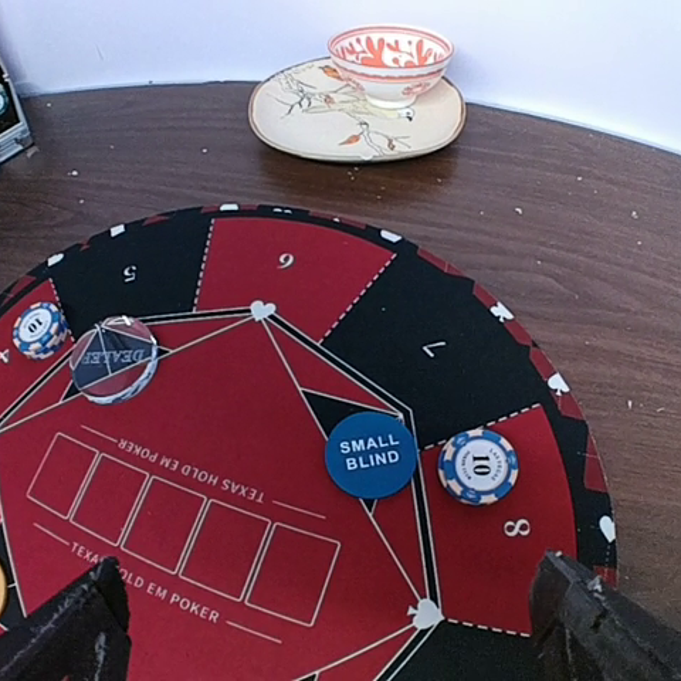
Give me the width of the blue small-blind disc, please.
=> Something like 49 mm.
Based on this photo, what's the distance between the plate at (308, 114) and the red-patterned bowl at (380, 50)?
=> It's about 107 mm.
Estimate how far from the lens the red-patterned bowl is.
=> I'd estimate 424 mm.
